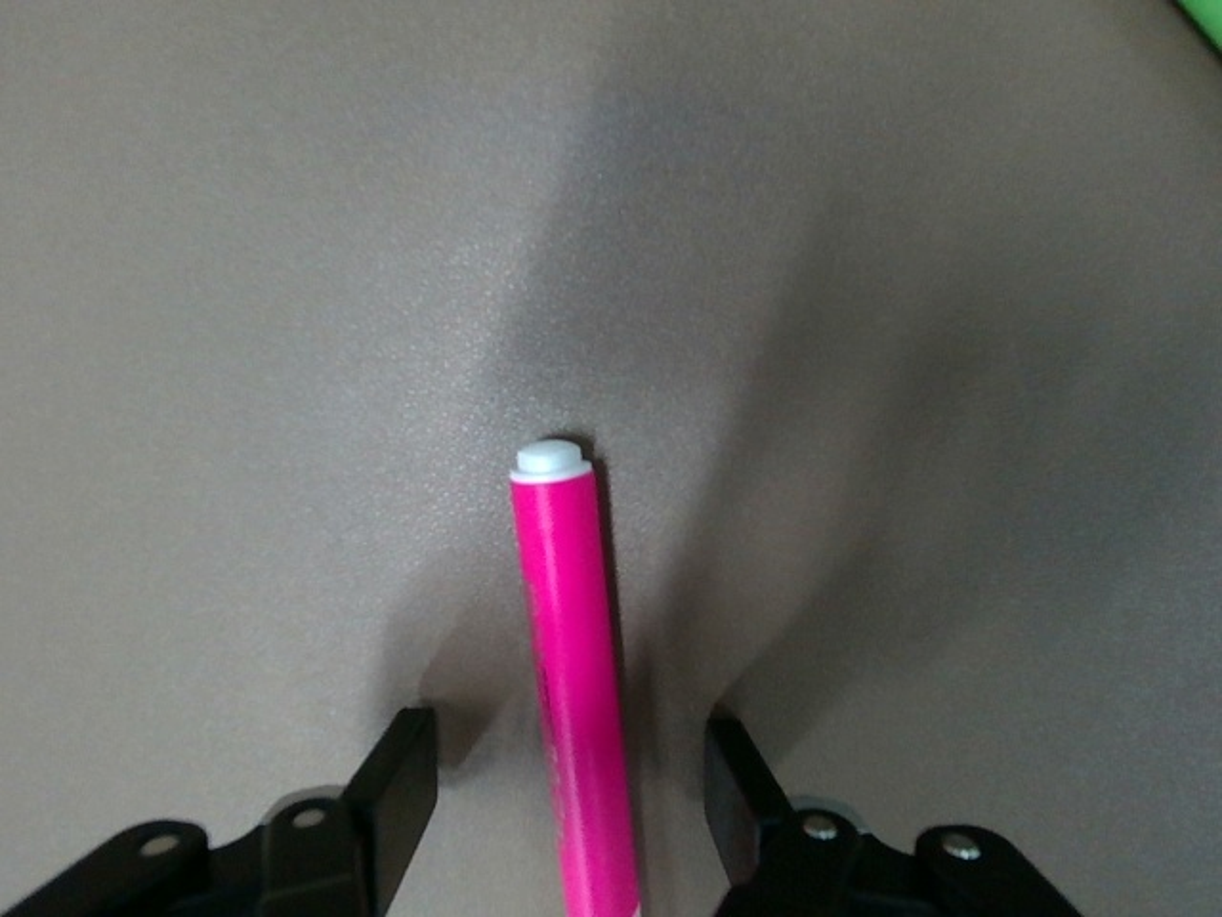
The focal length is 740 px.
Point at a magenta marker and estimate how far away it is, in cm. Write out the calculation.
Position in the image: (581, 696)
Edge pixels: (539, 684), (616, 674)
Apparent size = √((616 - 539)² + (684 - 674)²) = 78 px
Real size ≈ 1.4 cm
Distance from the camera = focal length × real size / apparent size = 740 × 1.4 / 78 = 13.3 cm
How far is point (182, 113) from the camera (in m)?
0.136
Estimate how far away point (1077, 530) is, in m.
0.133
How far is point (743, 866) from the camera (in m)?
0.094
